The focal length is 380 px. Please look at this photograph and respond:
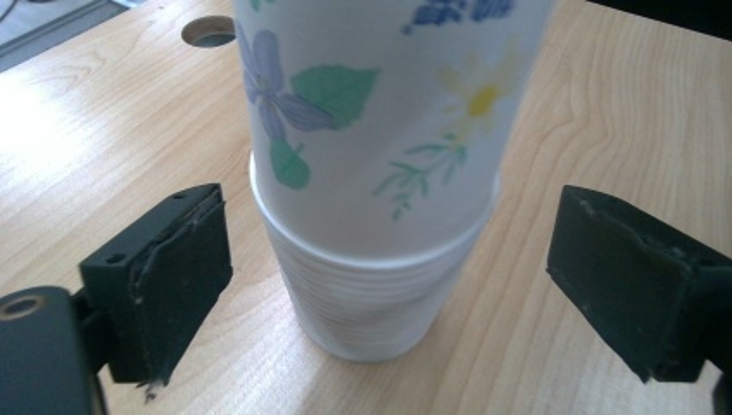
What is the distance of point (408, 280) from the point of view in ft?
0.324

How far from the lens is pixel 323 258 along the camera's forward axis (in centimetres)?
9.2

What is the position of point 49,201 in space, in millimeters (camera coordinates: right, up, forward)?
(-182, 4, 213)

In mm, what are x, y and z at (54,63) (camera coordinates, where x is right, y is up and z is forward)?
(-238, 110, 284)

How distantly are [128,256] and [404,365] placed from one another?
136mm

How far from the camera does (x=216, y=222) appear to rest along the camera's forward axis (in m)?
0.084

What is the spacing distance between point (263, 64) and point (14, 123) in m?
0.284

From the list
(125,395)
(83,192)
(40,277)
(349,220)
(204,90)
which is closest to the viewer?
(349,220)

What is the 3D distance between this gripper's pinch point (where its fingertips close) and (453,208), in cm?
3.0

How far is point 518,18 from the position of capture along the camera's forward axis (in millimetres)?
54

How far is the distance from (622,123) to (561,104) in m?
0.044

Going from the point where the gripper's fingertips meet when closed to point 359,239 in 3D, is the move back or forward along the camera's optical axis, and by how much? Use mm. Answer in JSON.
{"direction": "back", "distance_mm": 26}

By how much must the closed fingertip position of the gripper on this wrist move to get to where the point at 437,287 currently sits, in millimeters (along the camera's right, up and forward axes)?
(12, -22, 2)

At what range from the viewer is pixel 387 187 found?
0.073 meters

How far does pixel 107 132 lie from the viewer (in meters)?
0.245

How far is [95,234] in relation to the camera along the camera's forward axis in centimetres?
20.2

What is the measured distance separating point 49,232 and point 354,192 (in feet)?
0.699

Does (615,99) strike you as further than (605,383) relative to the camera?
Yes

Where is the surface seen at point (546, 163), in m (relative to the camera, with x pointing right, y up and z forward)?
(0.118, 0.029, 0.244)

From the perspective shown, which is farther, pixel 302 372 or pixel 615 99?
pixel 615 99

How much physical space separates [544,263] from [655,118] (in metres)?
0.169

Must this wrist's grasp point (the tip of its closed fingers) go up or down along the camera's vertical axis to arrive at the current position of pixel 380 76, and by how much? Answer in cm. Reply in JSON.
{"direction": "up", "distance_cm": 2.2}

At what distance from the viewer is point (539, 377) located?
169 mm

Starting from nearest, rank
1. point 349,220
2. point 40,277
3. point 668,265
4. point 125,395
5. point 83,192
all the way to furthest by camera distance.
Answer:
point 668,265 < point 349,220 < point 125,395 < point 40,277 < point 83,192

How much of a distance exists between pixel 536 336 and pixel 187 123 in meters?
0.246

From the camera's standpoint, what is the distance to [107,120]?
0.252 meters

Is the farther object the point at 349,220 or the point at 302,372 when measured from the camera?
the point at 302,372
